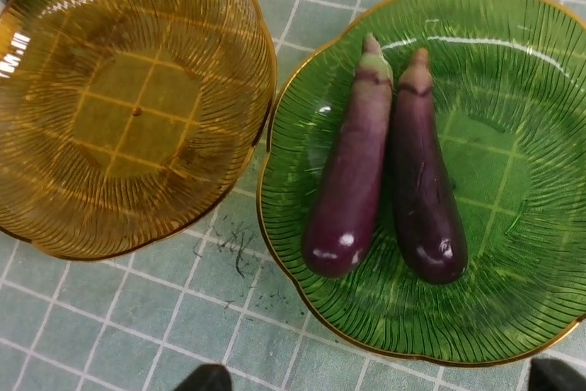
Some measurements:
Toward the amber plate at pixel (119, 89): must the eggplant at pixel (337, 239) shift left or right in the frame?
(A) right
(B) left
B
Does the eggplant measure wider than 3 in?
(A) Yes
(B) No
B
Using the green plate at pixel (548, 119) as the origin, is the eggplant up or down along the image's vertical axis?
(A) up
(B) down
B
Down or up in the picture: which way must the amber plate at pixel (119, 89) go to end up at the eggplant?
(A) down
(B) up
A
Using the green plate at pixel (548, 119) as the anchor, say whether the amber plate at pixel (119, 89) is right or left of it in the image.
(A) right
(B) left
B
